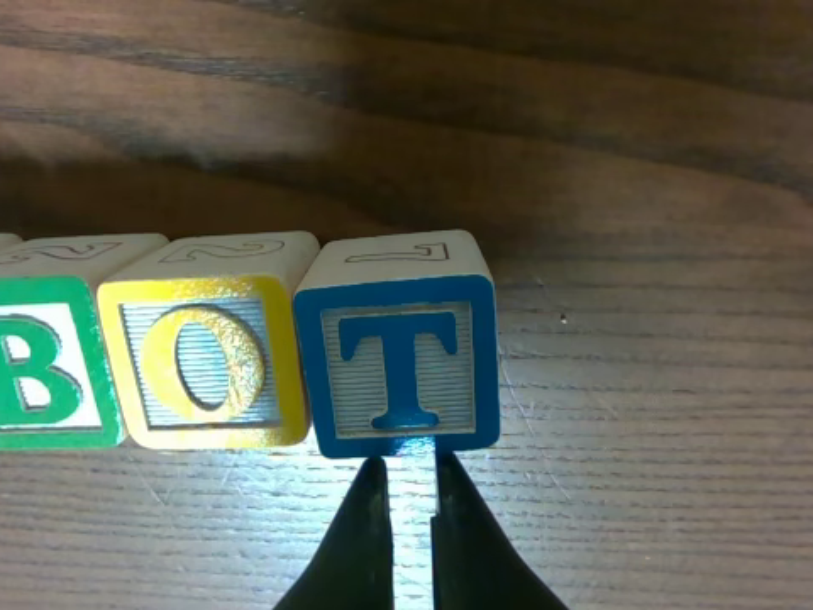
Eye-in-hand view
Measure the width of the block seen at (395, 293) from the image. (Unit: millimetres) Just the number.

29

